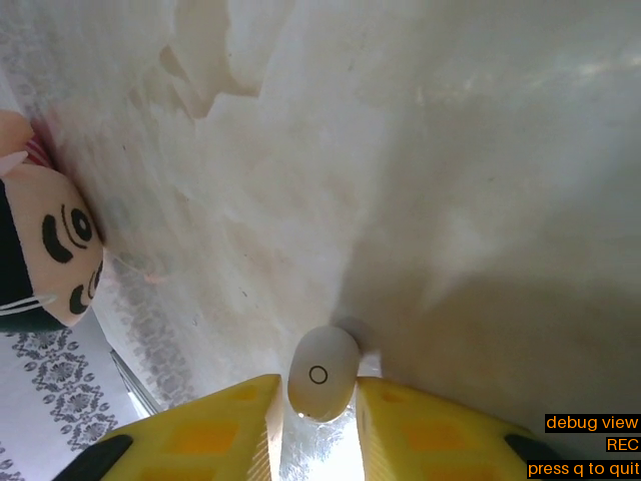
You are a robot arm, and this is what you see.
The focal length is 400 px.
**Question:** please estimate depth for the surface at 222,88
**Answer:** About 92 millimeters.

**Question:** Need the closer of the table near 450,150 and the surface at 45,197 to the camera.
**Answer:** The table near 450,150.

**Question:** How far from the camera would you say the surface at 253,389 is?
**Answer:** About 81 millimeters.

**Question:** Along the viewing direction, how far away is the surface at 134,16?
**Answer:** About 111 millimeters.

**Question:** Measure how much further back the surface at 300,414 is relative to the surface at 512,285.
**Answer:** About 35 millimeters.

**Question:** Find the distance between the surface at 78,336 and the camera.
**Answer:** About 587 millimeters.

